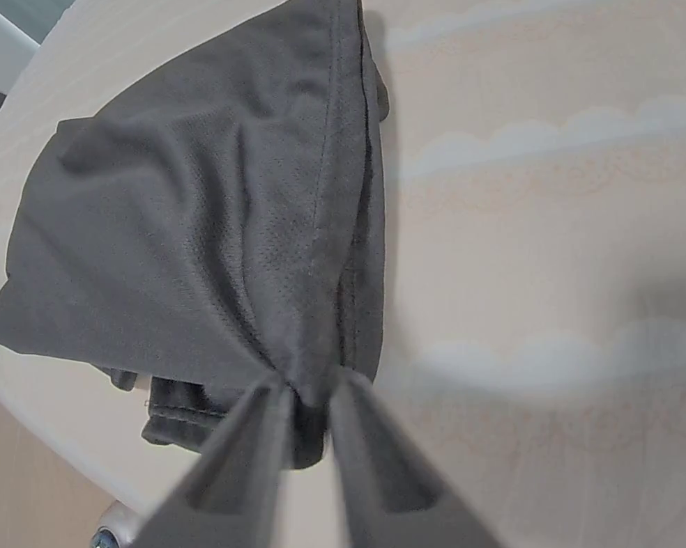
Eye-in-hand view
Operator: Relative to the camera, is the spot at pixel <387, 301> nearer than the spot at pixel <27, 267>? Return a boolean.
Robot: true
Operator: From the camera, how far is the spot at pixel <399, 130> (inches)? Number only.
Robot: 5.6
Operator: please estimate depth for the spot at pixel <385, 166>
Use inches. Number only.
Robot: 5.5
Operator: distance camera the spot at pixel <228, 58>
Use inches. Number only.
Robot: 6.3
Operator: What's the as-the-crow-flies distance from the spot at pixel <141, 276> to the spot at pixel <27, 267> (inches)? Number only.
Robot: 5.6
